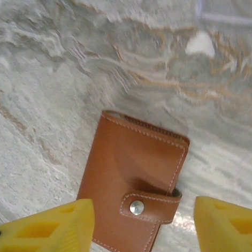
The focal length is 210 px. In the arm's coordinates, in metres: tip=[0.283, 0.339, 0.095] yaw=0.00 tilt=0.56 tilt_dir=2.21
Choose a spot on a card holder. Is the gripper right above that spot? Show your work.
Card holder: pixel (130, 171)
Where the gripper would land: (172, 178)
Error right in the picture ≈ -0.030 m
Error up in the picture ≈ 0.005 m
Picture right, in the arm's axes = (cos(yaw), sin(yaw)) = (cos(0.00), sin(0.00)) = (1.000, 0.000)
Picture up, in the arm's axes = (-sin(yaw), cos(yaw)) = (0.000, 1.000)
Move = error right × picture right + error up × picture up = -0.030 × (1.000, 0.000) + 0.005 × (0.000, 1.000) = (-0.030, 0.005) m
Goal = tip + move = (0.283, 0.339) + (-0.030, 0.005) = (0.253, 0.344) m
Length of the move = √((-0.030)² + 0.005²) = 0.030 m
Lined up (within 0.02 m)? 0.030 ≥ 0.02, so no
